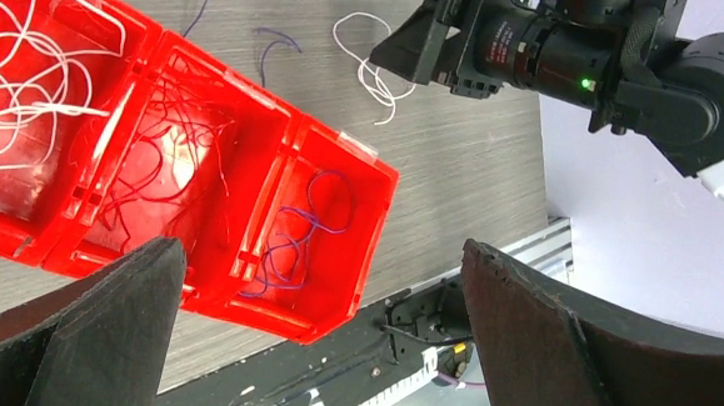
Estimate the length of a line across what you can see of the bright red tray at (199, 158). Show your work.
Real size ~ 18.0 cm
Opposite edges: (58, 272), (195, 47)
Size in pixels = sqrt((195 - 58)**2 + (272 - 47)**2) = 263 px
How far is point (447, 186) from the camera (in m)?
0.62
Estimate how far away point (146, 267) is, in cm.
11.9
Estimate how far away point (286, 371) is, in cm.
48.7
